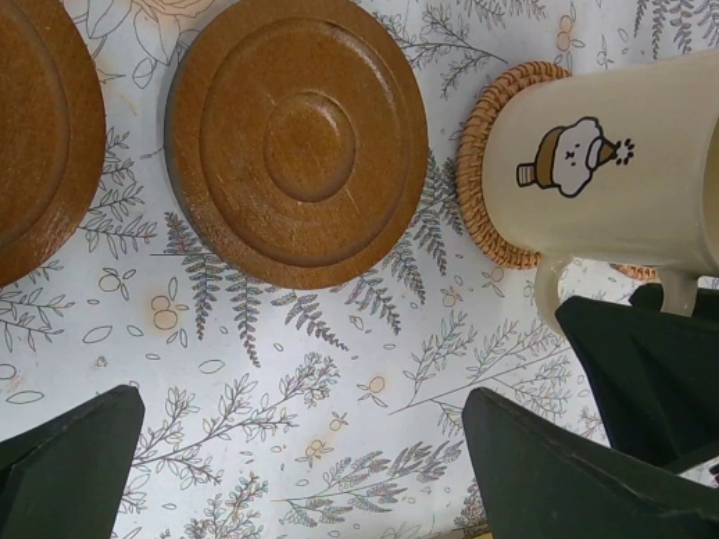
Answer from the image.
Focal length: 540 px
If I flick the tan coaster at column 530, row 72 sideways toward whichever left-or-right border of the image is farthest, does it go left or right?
left
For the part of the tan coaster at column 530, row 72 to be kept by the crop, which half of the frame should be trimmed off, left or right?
left
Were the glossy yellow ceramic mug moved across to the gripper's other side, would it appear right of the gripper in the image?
no
